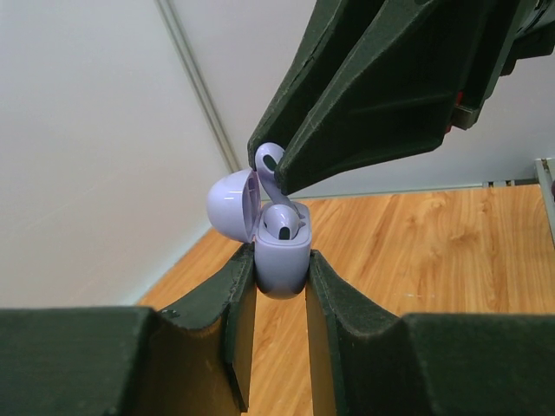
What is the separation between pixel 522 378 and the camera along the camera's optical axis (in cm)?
2.9

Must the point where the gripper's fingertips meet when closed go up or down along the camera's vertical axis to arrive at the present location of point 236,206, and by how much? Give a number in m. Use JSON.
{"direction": "up", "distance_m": 0.020}

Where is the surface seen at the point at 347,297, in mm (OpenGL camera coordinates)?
(17, -23, -88)

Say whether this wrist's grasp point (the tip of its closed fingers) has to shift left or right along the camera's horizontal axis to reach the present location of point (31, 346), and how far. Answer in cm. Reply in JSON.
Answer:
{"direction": "left", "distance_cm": 2.3}

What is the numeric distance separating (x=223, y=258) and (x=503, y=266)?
1.712 ft

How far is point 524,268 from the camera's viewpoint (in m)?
0.454

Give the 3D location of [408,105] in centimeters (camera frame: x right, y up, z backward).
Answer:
(4.9, 4.1, -13.0)

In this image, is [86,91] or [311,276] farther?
[86,91]

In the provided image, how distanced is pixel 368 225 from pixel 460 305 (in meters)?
0.253

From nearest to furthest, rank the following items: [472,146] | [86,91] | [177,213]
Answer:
[86,91] < [472,146] < [177,213]

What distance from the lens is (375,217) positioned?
68.1 cm

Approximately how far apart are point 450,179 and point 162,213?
671 millimetres

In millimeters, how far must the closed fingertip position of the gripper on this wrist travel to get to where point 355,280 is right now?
424

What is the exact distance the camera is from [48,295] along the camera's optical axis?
23.36 inches

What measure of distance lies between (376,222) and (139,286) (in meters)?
0.527

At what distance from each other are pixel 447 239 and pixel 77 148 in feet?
2.264

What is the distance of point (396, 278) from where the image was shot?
51.8 centimetres

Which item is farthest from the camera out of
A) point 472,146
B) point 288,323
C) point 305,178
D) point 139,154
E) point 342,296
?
point 139,154

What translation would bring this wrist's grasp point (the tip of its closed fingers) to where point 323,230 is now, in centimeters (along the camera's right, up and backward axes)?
(8.4, -2.1, -55.6)

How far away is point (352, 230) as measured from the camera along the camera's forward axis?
0.671 metres

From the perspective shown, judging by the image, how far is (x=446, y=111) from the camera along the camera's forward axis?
0.454ft

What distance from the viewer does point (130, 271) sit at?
72.9 centimetres

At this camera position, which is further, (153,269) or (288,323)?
(153,269)

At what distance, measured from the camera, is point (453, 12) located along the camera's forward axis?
0.117 m

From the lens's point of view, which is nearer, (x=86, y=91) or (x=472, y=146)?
(x=86, y=91)

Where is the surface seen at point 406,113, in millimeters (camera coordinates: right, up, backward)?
(52, 42, -143)

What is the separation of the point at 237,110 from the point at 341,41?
0.821 m
